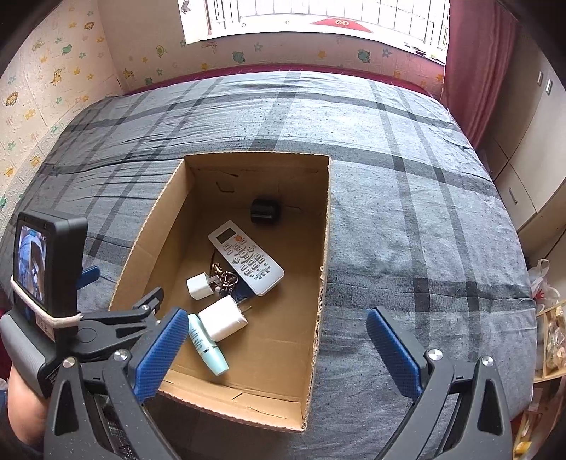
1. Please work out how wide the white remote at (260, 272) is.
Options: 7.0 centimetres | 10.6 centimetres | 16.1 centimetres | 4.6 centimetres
4.6 centimetres
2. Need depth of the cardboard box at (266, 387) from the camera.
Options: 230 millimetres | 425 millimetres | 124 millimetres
230 millimetres
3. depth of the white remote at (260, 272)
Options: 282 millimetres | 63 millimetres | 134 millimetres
282 millimetres
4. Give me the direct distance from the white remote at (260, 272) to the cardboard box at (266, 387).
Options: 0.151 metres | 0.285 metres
0.151 metres
